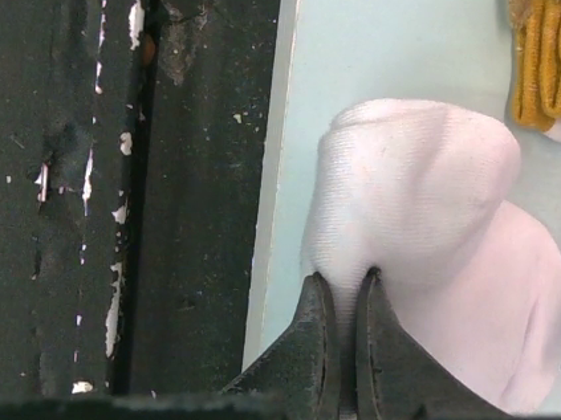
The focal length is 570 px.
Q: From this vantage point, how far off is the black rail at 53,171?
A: ~14.8 centimeters
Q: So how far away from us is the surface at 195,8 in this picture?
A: ~17.2 centimeters
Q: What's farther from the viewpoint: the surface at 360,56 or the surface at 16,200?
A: the surface at 360,56
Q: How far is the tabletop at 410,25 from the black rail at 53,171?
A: ~10.9 centimeters
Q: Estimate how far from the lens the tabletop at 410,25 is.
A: ~17.3 centimeters
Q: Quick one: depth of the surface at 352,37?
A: ~16.8 centimeters
